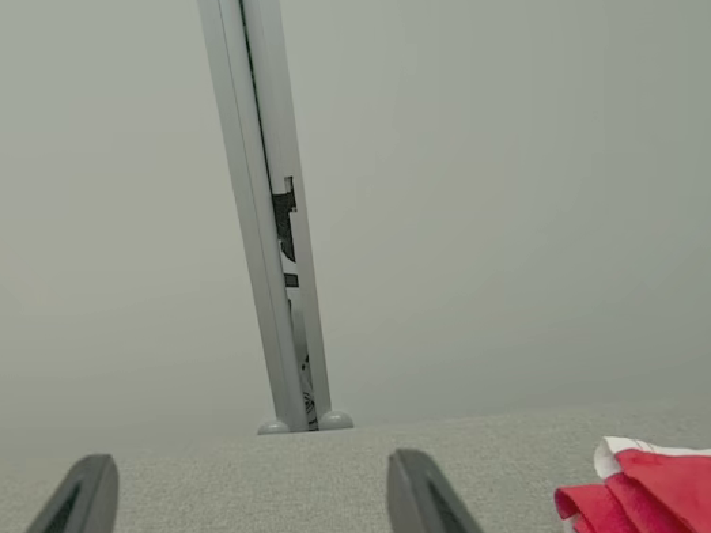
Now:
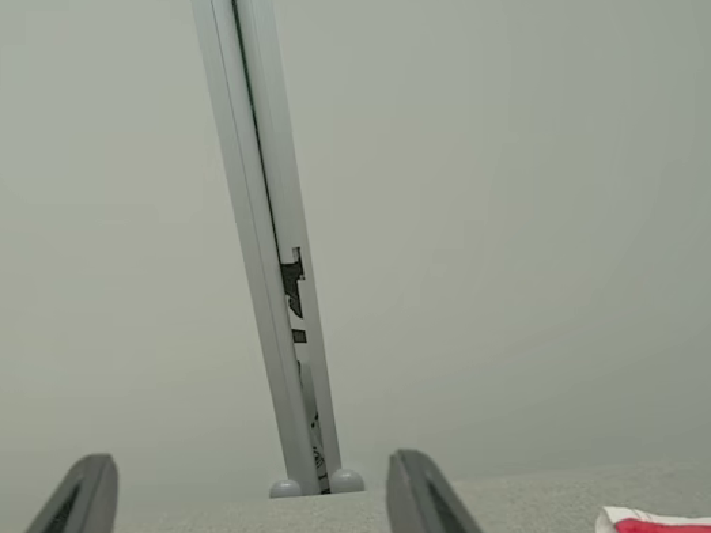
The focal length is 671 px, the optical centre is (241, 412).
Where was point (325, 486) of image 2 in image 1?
[314, 426]
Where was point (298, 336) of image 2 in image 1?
[290, 280]
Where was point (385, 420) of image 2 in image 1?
[376, 355]
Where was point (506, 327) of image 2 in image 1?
[504, 264]
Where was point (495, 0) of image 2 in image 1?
out of view
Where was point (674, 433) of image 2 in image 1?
[670, 377]
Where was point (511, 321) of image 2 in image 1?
[510, 259]
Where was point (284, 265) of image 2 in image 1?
[276, 197]
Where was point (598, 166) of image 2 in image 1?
[607, 94]
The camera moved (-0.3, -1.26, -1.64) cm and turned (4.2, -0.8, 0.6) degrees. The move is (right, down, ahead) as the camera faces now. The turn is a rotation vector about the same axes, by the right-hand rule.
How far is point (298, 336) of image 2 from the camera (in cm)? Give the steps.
Same point in image 1: (290, 280)
Lens distortion: small
With the camera's turn undone = (290, 280) rotated by (-4.2, 0.8, -0.6) degrees = (298, 330)
Parallax in y = 330 − 336 = -6 px, too small to triangulate
Depth by eye ≈ 72.6 cm
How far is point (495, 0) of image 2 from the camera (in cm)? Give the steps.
Same point in image 1: out of view, so can't triangulate
Depth by eye ≈ 57.7 cm
